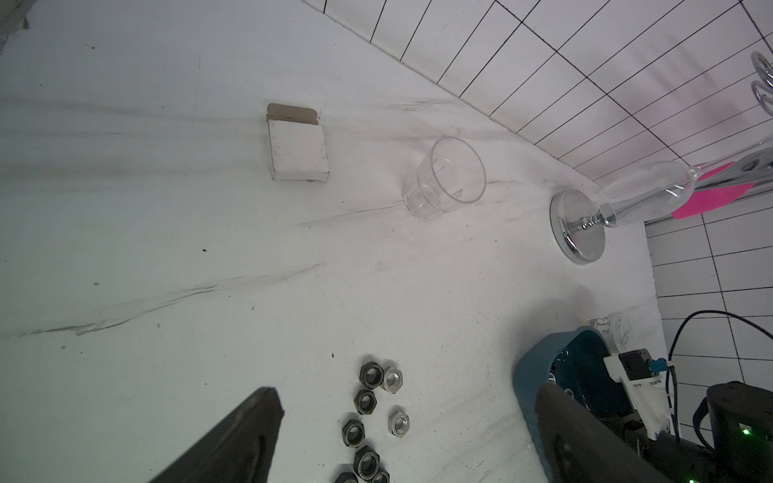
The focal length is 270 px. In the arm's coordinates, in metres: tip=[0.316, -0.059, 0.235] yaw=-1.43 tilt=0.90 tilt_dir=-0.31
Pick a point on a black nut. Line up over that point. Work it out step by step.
Black nut: at (371, 373)
Going straight down, the gripper lands at: (294, 356)
Gap right in the image ≈ 0.085 m
Gap up in the image ≈ -0.019 m
Image right, in the arm's axes = (cos(yaw), sin(yaw)) = (cos(-1.43), sin(-1.43)) = (0.140, -0.990)
Image up, in the arm's axes = (-sin(yaw), cos(yaw)) = (0.990, 0.140)
Move = gap right · image right + gap up · image up = 0.085 · (0.140, -0.990) + (-0.019) · (0.990, 0.140) = (-0.007, -0.087) m
New position = tip + move = (0.316, -0.059) + (-0.007, -0.087) = (0.309, -0.146) m
Length of the move = √((-0.007)² + (-0.087)²) = 0.087 m
Lined up to begin with (within 0.02 m)? 0.087 ≥ 0.02, so no
